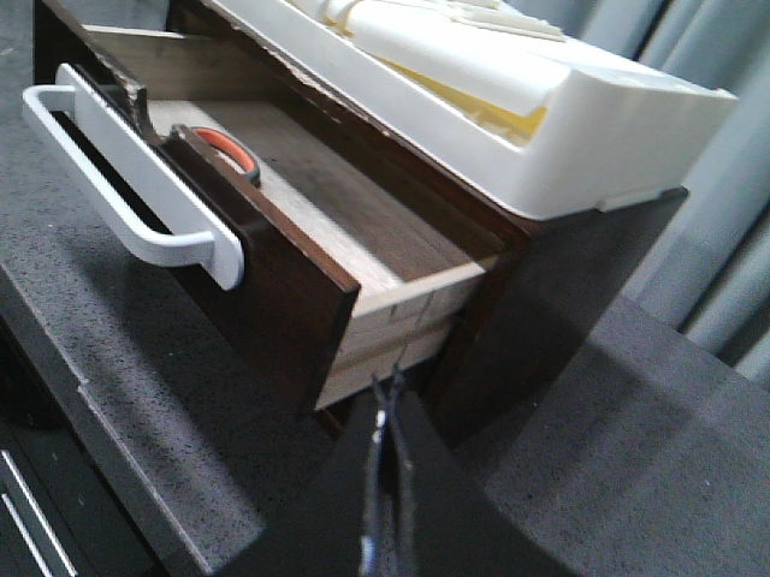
<question>Could you estimate how far the white handle at (x=201, y=239) is from the camera (millimetres)? Return JSON.</question>
<answer>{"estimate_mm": 263}</answer>
<question>The white handle at (x=201, y=239) width (millimetres)? Return JSON.</question>
<answer>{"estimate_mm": 41}</answer>
